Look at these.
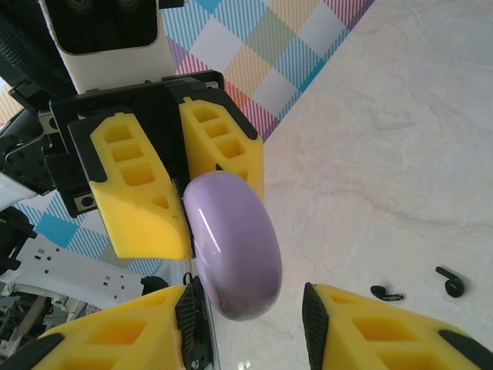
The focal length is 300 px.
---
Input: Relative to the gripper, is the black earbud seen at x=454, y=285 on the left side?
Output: No.
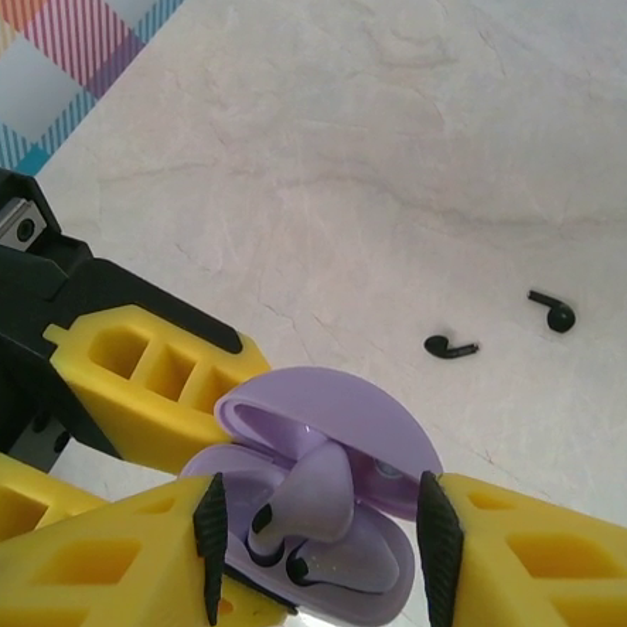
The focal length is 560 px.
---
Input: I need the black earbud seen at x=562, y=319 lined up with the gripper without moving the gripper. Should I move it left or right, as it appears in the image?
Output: Left.
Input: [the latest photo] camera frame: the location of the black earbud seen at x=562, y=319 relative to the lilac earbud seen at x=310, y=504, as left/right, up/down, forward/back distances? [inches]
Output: Right 5.8 inches, then up 0.8 inches, then forward 9.0 inches.
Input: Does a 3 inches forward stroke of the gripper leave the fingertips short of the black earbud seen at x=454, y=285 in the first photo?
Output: Yes.
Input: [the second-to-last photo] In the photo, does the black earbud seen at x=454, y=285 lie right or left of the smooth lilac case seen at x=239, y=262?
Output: Right.
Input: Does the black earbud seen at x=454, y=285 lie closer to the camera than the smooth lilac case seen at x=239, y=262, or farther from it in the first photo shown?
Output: Farther.
